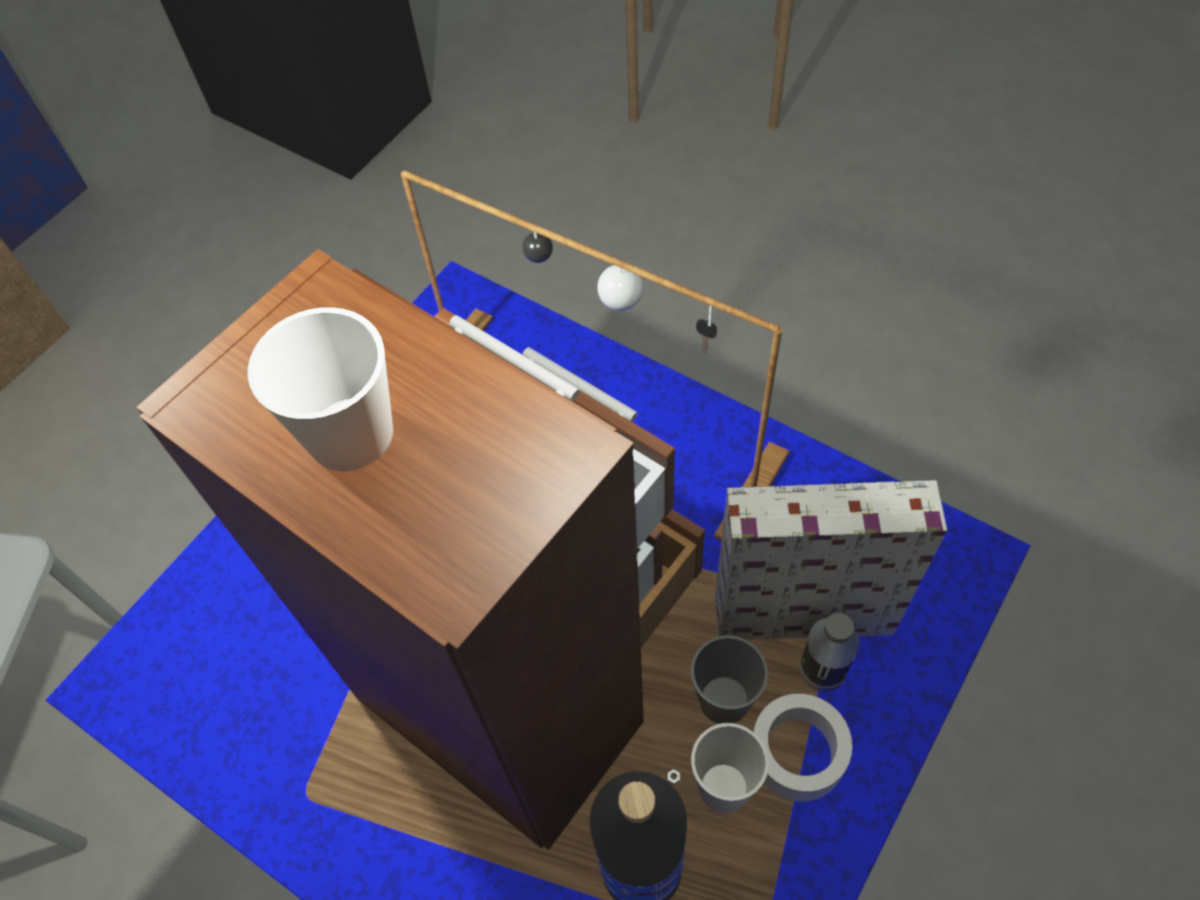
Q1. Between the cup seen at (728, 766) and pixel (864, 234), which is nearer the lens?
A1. the cup seen at (728, 766)

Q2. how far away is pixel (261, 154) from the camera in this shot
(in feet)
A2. 9.5 feet

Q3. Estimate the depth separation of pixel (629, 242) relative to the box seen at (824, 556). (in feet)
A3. 5.2 feet

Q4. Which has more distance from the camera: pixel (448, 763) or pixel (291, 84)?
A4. pixel (291, 84)

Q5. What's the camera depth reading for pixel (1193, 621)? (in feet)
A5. 6.8 feet

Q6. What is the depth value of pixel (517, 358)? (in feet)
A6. 2.7 feet

